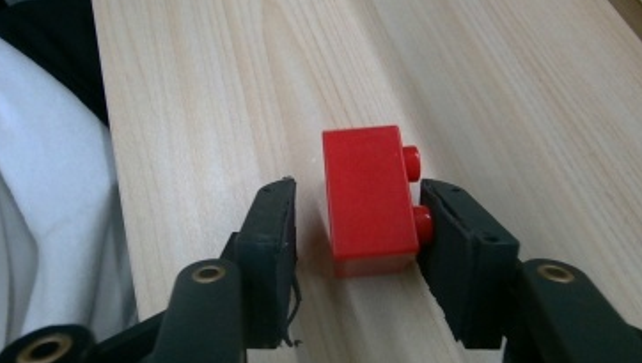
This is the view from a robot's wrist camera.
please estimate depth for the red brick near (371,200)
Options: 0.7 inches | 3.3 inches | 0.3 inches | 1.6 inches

3.3 inches

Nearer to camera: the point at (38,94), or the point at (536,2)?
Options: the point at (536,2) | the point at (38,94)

the point at (536,2)

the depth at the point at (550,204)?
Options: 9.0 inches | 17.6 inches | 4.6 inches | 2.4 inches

4.6 inches

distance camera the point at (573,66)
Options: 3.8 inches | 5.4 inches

5.4 inches

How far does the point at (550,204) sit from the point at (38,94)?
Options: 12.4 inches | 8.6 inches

8.6 inches

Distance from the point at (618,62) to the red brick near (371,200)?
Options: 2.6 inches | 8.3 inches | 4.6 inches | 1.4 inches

4.6 inches

